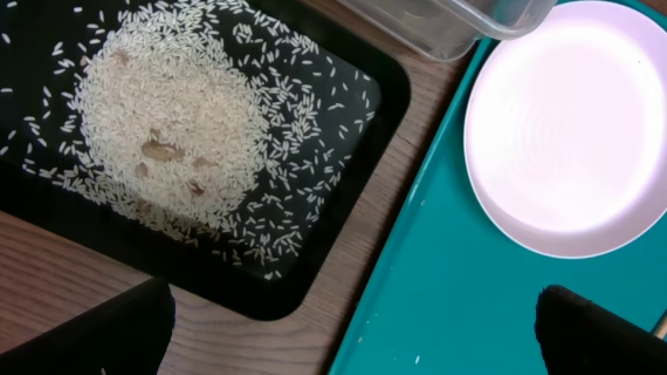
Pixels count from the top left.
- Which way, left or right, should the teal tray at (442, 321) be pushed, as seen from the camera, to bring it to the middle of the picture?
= left
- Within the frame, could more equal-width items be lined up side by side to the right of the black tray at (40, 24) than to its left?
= yes
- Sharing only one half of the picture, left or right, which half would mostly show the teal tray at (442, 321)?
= right
